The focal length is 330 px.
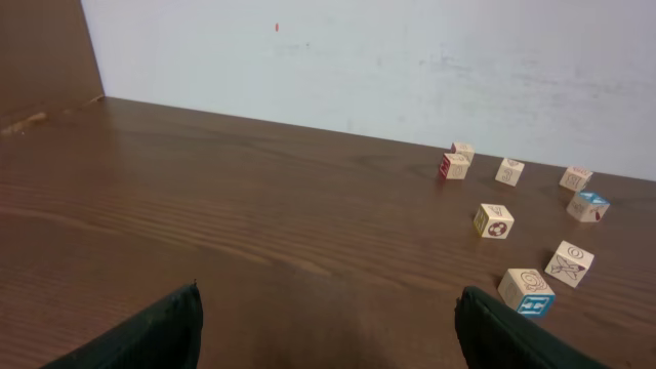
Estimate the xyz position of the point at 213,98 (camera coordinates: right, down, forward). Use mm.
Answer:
(-217, -160, 616)

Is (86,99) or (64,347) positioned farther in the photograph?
(86,99)

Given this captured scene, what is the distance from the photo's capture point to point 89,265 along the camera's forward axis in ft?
0.981

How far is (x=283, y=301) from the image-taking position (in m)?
0.288

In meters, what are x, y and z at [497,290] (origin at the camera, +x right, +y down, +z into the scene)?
(0.164, 0.103, 0.325)

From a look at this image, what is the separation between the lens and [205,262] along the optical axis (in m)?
0.317

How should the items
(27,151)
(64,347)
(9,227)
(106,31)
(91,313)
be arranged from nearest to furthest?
(64,347) → (91,313) → (9,227) → (27,151) → (106,31)

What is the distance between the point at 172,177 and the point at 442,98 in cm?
43.3

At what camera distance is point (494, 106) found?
548 millimetres

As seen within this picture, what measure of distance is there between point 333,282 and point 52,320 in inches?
8.83

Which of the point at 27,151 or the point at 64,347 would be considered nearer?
the point at 64,347

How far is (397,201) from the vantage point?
441 millimetres

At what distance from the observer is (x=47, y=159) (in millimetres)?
443

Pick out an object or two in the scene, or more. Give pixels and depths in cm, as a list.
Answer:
- pale wall (410,62): 53.2 cm
- light-blue-edged block (528,292): 28.5 cm

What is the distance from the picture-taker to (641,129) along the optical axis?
0.534 meters

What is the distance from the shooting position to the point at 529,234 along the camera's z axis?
41.0 cm

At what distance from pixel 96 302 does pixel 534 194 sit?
0.552m

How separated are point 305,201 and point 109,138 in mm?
335
